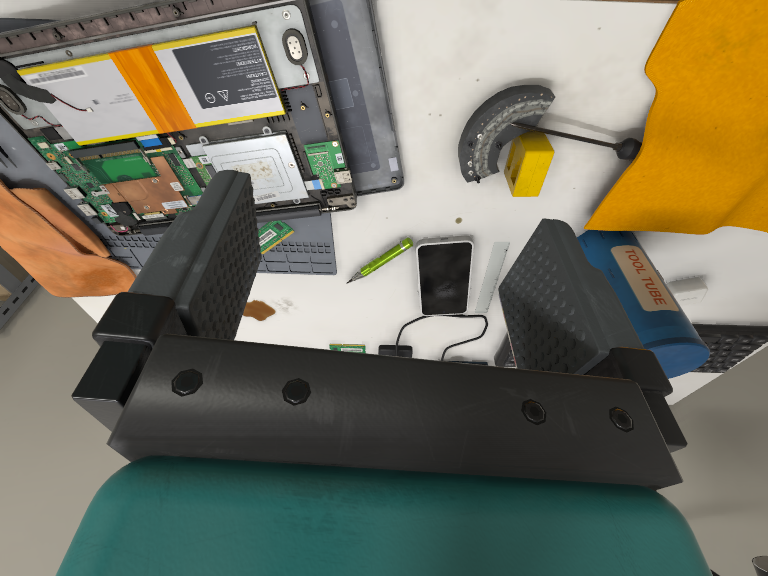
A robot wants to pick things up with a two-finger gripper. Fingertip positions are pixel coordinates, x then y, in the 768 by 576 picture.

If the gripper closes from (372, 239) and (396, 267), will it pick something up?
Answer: Yes

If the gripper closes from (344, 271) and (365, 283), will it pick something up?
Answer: No

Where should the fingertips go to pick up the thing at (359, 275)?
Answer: [[369, 250], [390, 263]]

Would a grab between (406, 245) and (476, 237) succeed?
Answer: No

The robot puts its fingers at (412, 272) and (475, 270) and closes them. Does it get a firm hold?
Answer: Yes

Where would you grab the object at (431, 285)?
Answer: [[412, 280], [475, 276]]

